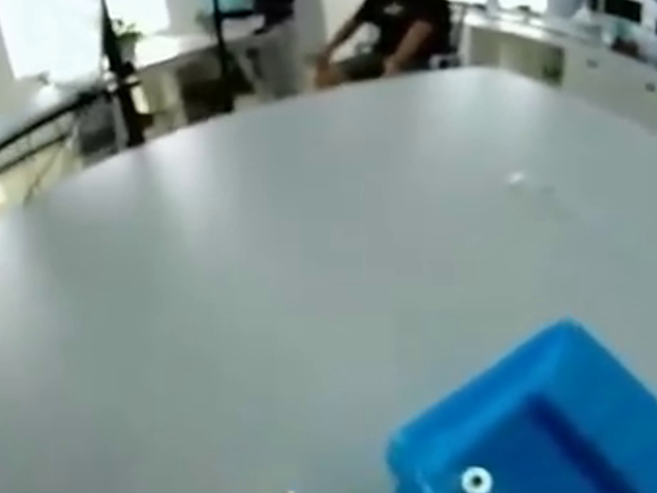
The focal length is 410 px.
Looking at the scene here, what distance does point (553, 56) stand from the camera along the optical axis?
2774mm

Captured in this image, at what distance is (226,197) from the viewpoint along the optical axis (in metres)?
0.421

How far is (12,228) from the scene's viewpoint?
44.5cm

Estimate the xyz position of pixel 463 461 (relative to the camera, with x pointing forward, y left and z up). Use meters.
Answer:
(0.179, -0.071, -0.106)

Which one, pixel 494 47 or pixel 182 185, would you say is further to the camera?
pixel 494 47

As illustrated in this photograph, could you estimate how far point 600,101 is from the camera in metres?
1.892

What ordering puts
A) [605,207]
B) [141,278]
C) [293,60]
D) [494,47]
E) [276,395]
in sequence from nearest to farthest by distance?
[276,395], [141,278], [605,207], [293,60], [494,47]

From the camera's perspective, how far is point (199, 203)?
416 mm

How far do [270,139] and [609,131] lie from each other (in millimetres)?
593

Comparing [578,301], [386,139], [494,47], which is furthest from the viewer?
[494,47]

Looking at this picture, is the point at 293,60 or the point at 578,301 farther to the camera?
the point at 293,60

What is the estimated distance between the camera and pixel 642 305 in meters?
0.263

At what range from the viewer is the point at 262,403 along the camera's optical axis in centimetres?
21.8

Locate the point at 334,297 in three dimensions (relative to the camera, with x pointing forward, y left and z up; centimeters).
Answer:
(28.7, -0.4, -3.6)

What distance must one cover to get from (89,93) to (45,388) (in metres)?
0.477

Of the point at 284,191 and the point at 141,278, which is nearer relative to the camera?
the point at 141,278

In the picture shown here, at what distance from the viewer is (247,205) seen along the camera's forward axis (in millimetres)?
403

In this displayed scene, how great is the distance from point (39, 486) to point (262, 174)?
1.242 ft

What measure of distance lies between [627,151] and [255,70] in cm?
185.2

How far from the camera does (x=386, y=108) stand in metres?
0.639

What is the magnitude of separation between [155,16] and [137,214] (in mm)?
3550

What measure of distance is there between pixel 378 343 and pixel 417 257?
95mm

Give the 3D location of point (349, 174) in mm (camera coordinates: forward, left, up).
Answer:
(443, -23, 79)
